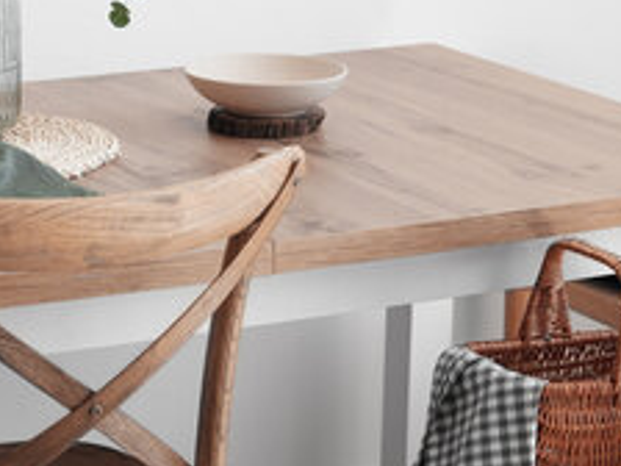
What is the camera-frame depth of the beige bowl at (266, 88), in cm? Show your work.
Edge pixels: (184, 72), (347, 77)
Actual size parallel to the image plane ≈ 18.5 cm
Apparent size = √((347 − 184)² + (77 − 72)²) = 163 px
Focal length ≈ 2050 px
Distance from the camera = focal length × actual size ÷ apparent size = 2050 × 18.5 ÷ 163 = 232.7 cm
